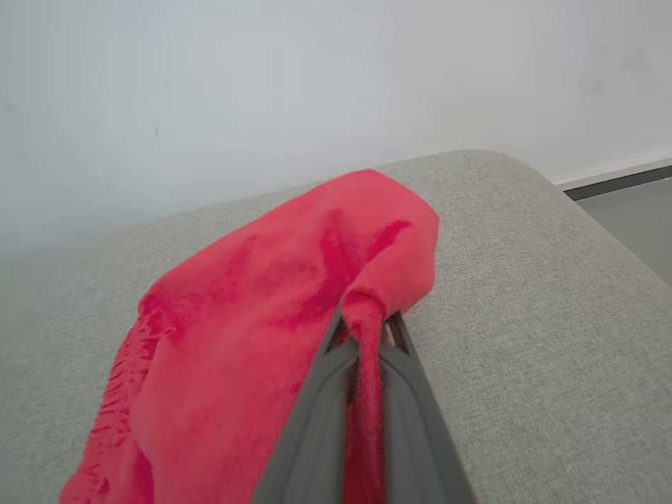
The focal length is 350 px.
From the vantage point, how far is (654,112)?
52.9cm

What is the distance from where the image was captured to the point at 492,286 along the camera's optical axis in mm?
218

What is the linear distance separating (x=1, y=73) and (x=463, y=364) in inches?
22.52

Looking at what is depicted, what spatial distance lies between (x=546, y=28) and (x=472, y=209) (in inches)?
13.44

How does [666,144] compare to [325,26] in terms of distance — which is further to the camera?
[666,144]

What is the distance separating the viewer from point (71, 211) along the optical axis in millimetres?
542

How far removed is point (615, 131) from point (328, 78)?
50.5 cm

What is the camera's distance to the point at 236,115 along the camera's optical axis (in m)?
0.471

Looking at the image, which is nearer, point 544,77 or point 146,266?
point 146,266

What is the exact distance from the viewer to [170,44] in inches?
16.04

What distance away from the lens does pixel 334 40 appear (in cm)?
42.0

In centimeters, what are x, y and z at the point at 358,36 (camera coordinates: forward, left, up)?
(41.9, -2.8, 26.5)

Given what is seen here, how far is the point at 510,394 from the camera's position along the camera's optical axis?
0.169 metres

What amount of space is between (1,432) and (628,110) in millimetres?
834

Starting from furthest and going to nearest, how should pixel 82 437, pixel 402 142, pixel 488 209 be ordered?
pixel 402 142, pixel 488 209, pixel 82 437

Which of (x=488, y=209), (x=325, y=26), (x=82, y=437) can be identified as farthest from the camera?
(x=325, y=26)

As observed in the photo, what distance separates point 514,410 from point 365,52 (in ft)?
1.410

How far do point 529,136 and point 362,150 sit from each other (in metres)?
0.282

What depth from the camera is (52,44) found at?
395 mm

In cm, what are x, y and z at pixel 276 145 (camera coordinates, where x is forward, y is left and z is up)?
(50.8, 8.6, 15.4)

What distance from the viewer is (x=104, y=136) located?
47.3 cm

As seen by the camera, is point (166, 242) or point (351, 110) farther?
point (351, 110)

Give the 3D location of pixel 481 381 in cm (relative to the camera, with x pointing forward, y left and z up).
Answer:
(17.6, -7.7, -6.9)
